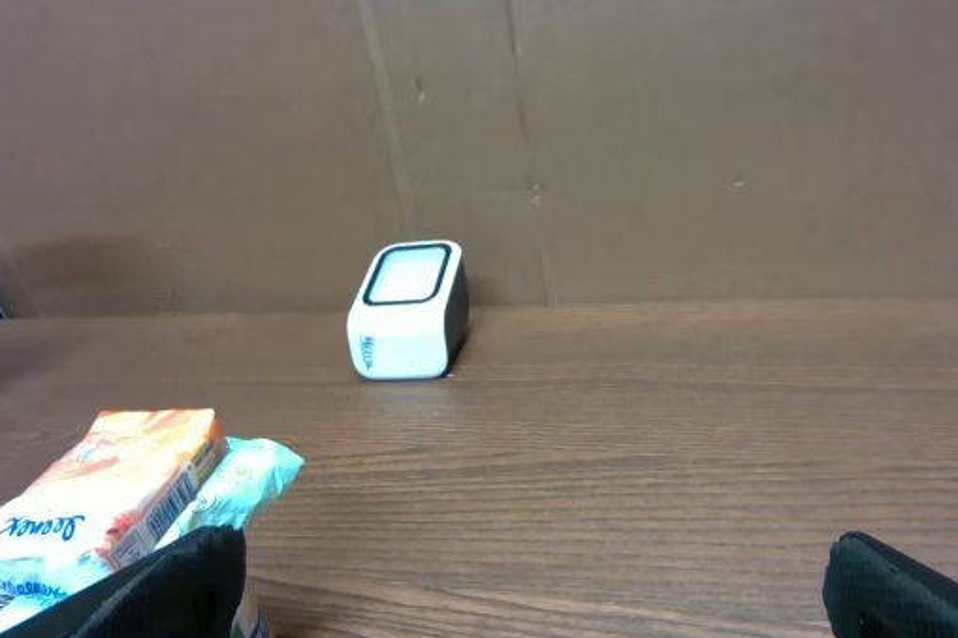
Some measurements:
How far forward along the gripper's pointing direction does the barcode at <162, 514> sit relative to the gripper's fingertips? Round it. Roughly 10 cm ahead of the tips.
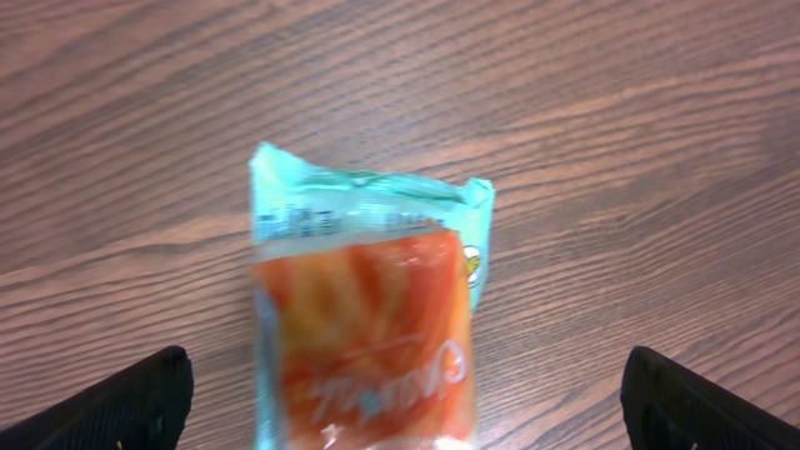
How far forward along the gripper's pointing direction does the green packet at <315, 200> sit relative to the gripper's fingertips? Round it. Roughly 4 cm ahead of the tips.
